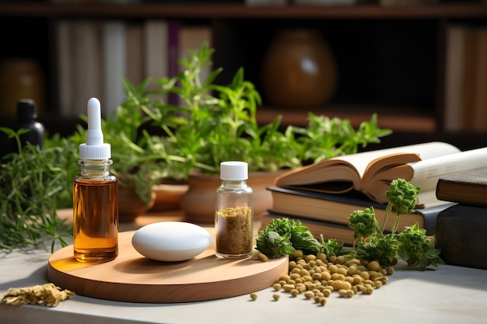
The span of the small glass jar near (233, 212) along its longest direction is 68mm.
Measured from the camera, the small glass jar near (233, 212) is 820mm away.
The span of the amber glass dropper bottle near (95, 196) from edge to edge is 30mm.
